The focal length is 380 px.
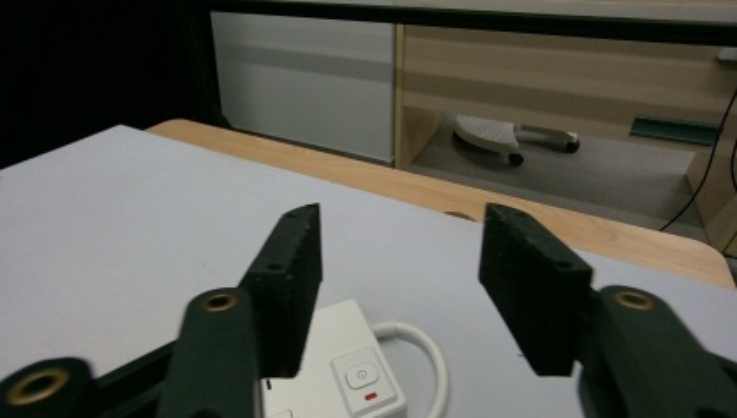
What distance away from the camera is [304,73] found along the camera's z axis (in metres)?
1.578

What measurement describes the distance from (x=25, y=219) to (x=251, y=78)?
1.426m

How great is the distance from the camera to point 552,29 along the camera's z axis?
2.790 feet

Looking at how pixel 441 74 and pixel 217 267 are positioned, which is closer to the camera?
pixel 217 267

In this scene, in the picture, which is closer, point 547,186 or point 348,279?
point 348,279

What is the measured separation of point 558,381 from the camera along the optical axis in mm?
246

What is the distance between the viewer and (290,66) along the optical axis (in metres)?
1.588

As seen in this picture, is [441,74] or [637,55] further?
[441,74]

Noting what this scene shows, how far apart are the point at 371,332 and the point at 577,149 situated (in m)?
1.943

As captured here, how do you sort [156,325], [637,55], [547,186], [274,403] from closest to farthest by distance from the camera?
1. [274,403]
2. [156,325]
3. [637,55]
4. [547,186]

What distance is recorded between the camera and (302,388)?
21.8 cm

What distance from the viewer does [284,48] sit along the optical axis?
5.099 ft

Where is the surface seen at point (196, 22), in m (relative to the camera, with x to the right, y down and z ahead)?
(-0.570, -0.620, 1.262)

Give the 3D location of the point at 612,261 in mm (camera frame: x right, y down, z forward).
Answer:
(217, 47, 338)

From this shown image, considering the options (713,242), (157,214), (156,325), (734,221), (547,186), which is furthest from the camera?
(547,186)

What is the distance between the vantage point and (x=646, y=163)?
1.746m

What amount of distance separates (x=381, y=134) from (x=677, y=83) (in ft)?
3.218

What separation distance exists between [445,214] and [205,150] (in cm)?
33.8

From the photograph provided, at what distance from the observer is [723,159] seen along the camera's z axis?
1221 millimetres

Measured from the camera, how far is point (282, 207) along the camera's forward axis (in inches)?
16.31

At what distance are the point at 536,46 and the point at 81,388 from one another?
1403 mm

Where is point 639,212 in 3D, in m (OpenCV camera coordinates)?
(1.019, 0.013, 1.430)

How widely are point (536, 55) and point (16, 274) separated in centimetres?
134.8
